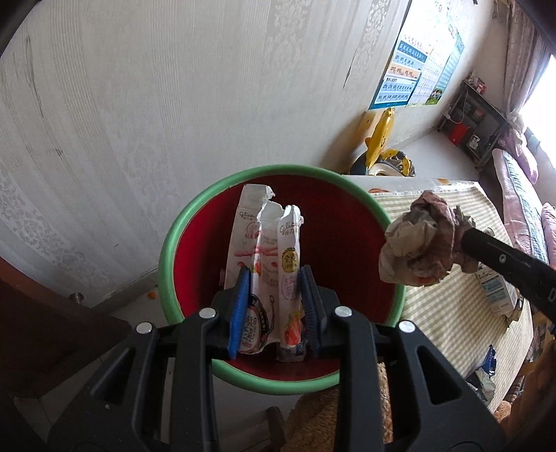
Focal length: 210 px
The point at x=153, y=169 is less than 100 mm from camera, true? (yes/no)
=> no
depth of the point at x=434, y=180
I need it in millimetres.
=> approximately 355 mm
What's the depth to the point at x=263, y=276 in millimetres?
=> approximately 116 mm
What's the camera depth reading for the point at x=245, y=37 in millimetres?
=> approximately 226 mm
I want to know how far the point at x=153, y=169 is from the point at x=316, y=322. I need it in millimetres.
=> approximately 349 mm
Distance from camera: which is greater, the point at x=316, y=322 or the point at x=147, y=237?
=> the point at x=147, y=237
Find the distance between the point at x=245, y=37 and the point at x=263, y=276. I need it in millimetres.
=> approximately 317 mm
depth of the point at x=137, y=218
I need it in millimetres.
=> approximately 361 mm
